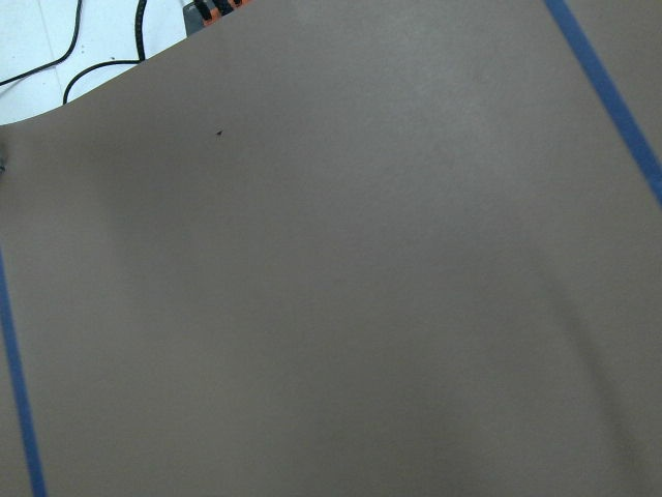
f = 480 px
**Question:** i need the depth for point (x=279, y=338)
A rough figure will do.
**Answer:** 0.28 metres.

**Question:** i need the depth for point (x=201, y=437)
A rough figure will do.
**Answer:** 0.28 metres.

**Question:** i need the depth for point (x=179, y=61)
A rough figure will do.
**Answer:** 0.33 metres.

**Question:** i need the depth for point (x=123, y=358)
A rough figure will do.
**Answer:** 0.30 metres.

